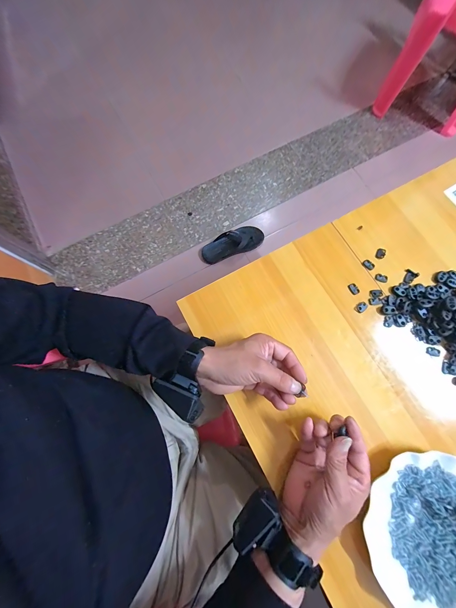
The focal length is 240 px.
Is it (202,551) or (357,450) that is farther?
(202,551)

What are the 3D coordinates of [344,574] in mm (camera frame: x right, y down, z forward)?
(146, 338, 306)

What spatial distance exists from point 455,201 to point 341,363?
36.7 cm

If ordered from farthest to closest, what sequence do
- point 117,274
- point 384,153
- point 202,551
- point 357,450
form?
point 384,153
point 117,274
point 202,551
point 357,450

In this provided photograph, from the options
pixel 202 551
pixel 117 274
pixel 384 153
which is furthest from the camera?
pixel 384 153

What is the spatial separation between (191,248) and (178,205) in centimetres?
20.3

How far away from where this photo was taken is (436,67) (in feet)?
3.787

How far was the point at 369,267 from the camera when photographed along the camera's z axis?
404 mm

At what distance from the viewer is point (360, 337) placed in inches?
14.86

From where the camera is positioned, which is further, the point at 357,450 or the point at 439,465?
the point at 439,465

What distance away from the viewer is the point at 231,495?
39.7cm

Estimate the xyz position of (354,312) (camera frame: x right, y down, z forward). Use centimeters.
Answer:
(20.0, 1.4, 38.6)

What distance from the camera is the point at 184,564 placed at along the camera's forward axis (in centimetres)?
35.0

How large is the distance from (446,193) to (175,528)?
717mm

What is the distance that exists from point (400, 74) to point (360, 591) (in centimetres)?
157.0

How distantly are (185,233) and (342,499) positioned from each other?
0.916 m

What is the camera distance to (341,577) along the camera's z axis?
1.004 feet

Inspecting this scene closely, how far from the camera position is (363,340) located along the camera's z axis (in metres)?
0.376

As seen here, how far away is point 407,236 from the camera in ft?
1.377

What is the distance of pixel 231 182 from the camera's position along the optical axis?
1.034 meters

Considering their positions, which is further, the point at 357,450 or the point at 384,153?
the point at 384,153

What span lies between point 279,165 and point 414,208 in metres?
0.775

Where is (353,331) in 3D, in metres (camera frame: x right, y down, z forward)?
(0.195, 0.043, 0.380)
